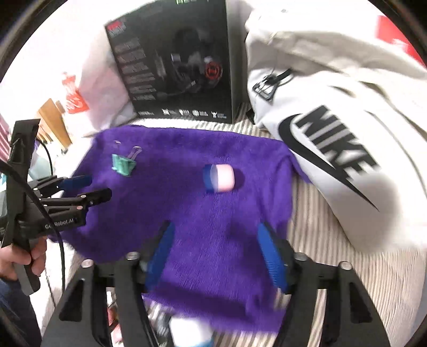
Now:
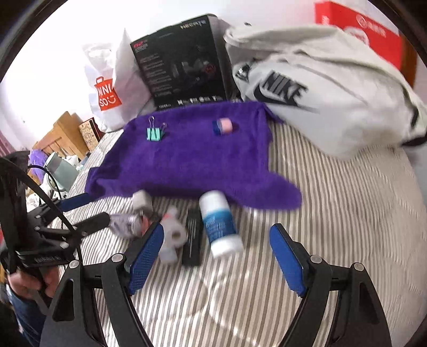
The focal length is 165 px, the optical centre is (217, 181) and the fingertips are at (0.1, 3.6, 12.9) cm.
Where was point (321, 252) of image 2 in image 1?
out of view
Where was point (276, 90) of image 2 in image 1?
[319, 141]
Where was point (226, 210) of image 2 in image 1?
[206, 343]
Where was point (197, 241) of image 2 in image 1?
out of view
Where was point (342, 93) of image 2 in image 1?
[419, 192]
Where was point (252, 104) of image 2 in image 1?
[273, 146]
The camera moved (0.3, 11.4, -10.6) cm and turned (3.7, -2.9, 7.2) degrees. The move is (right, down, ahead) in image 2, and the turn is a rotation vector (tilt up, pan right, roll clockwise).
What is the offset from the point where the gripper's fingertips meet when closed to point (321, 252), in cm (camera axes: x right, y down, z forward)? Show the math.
Same point in image 1: out of view, so can't triangulate
Depth by eye ≈ 15.8 cm
Right of the camera ≈ 12.8 cm
Down from the camera ≈ 8.7 cm
Offset = (right, down, depth) − fingertips = (12.8, 8.7, 15.8) − (0.1, 3.6, 12.9) = (12.7, 5.1, 2.9) cm
Between the fingers? no
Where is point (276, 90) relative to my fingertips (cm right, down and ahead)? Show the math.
Same point in image 1: (319, 141)
Lens distortion: noticeable, but triangulation still works here
With the camera's turn undone = (319, 141) rotated by (-3.7, 2.9, -7.2) degrees = (324, 138)
Parallax in x = 324 − 276 = 48 px
Pixels from centre = 324 − 217 = 107 px
Depth = (focal length × move right − pixels from centre × move ahead) / parallax = (165 × 0.3 − 107 × (-10.6)) / 48 = (49.5 − (-1134.2)) / 48 = 1183.7 / 48 = 24.7 cm
Right of the camera ≈ 10.5 cm
Down from the camera ≈ -16.2 cm
Offset = (right, down, depth) − fingertips = (10.5, -16.2, 24.7) − (0.1, 3.6, 12.9) = (10.4, -19.8, 11.8) cm
Between the fingers? no
